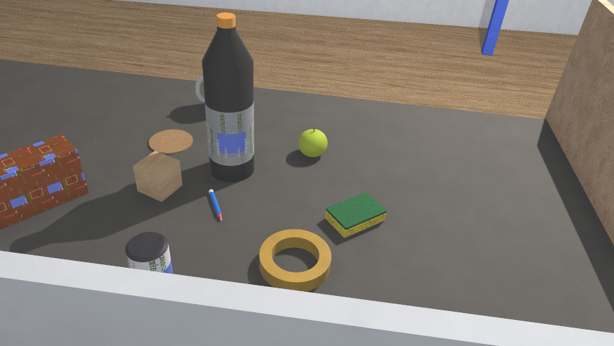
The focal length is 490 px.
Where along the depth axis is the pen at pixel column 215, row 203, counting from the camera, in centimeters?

88.8

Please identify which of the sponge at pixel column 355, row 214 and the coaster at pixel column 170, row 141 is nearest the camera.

sponge

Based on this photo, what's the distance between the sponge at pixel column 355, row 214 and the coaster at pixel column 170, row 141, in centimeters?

44.0

